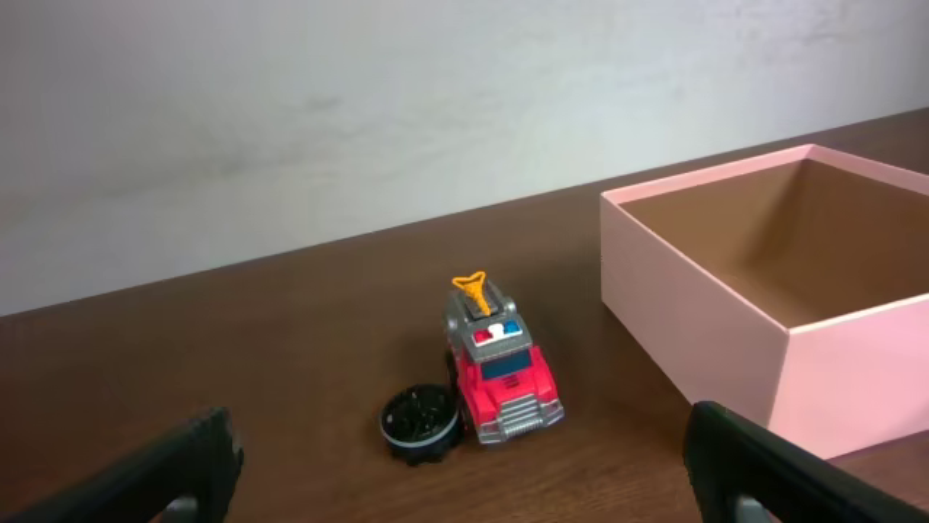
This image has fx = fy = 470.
Q1. How far are the gripper fingertips from the black wheel?
A1. 8.7 inches

Q2. Left or right: which way must the jaws travel to line up with the red toy truck?
A2. right

Q3. what's the forward distance to the red toy truck from the fingertips along the approach axis
A3. 6.2 inches

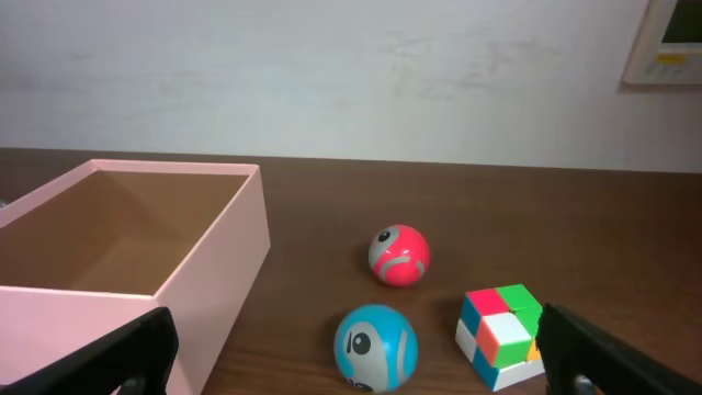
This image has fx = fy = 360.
Q4. How far are the gripper fingertips from the colour cube?
A4. 7.5 inches

Q5. Left or right: which way must the jaws travel to line up with the red ball seen at (399, 255)?
A5. right

Q6. what's the forward distance to the blue ball seen at (374, 346) from the fingertips along the approach axis
A6. 3.9 inches

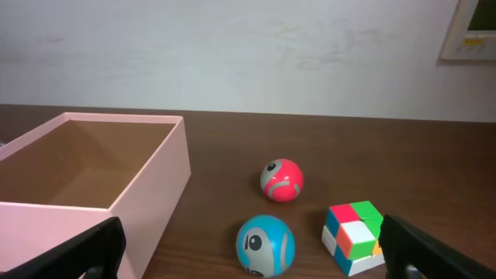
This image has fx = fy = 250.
Q7. How far are the gripper fingertips from the blue ball seen at (265, 245)?
A7. 6.0 inches

Q8. Left or right: which way must the jaws travel to line up with the container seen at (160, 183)?
A8. left

Q9. what's the forward distance to the container from the fingertips along the approach axis
A9. 6.7 inches

